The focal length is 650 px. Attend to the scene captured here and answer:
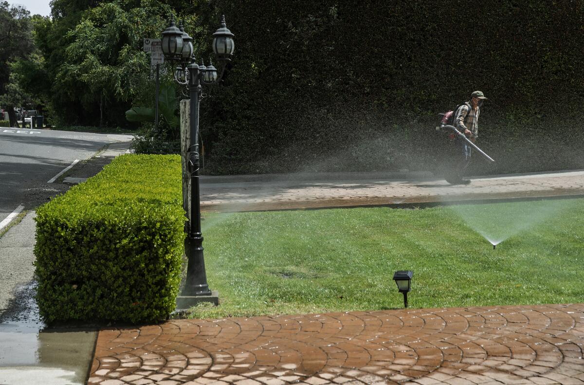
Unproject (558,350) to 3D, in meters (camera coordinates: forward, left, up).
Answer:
(4.80, -1.97, -1.16)

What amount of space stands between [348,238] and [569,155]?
11275mm

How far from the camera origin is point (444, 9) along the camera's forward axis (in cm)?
1744

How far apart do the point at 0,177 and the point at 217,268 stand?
9.80 meters

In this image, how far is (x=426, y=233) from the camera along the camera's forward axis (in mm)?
9562

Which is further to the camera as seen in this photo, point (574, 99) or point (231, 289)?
point (574, 99)

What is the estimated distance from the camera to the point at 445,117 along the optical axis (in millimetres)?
14578

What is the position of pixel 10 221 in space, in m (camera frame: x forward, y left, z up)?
(10.67, 4.61, -0.48)

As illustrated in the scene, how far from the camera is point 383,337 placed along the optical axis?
5188mm

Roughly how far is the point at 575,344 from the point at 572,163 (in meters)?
14.6

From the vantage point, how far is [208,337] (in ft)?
17.3

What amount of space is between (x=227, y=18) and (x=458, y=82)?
645 cm

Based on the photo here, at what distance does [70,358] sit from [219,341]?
1.12 meters

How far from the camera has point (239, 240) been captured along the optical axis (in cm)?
941

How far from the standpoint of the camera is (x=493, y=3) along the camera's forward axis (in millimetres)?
17484

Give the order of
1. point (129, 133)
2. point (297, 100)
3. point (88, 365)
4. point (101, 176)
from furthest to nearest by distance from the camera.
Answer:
point (129, 133) → point (297, 100) → point (101, 176) → point (88, 365)

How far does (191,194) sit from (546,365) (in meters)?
3.99

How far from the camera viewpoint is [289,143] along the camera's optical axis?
17.5 metres

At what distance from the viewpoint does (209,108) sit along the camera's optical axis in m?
17.7

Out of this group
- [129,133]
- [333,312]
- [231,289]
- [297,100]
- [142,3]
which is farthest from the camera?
[129,133]

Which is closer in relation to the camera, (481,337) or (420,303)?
(481,337)

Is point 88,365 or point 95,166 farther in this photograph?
point 95,166

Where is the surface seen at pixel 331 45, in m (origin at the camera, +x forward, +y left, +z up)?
(17.27, -1.04, 3.90)
